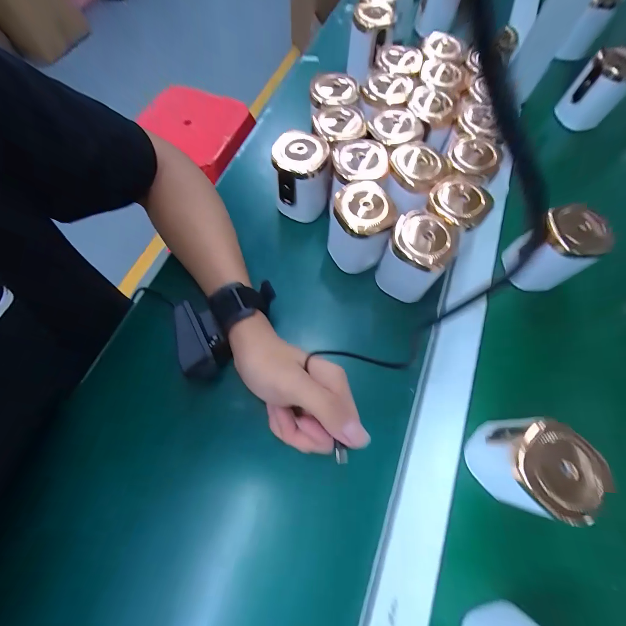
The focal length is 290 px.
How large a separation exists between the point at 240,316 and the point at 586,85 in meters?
0.546

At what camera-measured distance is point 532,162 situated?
0.521 meters

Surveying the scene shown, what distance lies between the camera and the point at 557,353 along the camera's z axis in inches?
17.22

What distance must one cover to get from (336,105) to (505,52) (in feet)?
0.953

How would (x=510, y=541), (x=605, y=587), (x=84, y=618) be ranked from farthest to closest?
(x=510, y=541) > (x=605, y=587) > (x=84, y=618)

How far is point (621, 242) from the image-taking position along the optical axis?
0.425 meters

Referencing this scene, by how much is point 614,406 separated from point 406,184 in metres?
0.399

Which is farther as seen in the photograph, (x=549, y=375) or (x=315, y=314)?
(x=549, y=375)

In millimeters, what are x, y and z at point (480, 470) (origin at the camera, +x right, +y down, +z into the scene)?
(143, 135, 251)

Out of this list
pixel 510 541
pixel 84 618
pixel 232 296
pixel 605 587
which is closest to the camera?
pixel 232 296

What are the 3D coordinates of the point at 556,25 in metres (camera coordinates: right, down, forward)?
(0.303, -0.357, 0.364)

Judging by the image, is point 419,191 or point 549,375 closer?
point 419,191

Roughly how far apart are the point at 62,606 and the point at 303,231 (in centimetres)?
43.9

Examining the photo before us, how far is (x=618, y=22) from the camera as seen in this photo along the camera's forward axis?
64.1 cm

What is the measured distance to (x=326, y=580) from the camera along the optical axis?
0.324 meters

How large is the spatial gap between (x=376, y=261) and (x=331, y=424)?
18.2 centimetres

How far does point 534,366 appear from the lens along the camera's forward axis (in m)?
0.450

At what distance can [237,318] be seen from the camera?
245 mm

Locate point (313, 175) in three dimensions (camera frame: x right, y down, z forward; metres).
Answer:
(0.001, -0.136, 0.291)

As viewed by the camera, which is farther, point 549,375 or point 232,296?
point 549,375

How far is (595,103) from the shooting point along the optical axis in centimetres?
40.5

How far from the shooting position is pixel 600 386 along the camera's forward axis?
1.292ft

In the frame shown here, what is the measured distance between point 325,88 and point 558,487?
435 millimetres
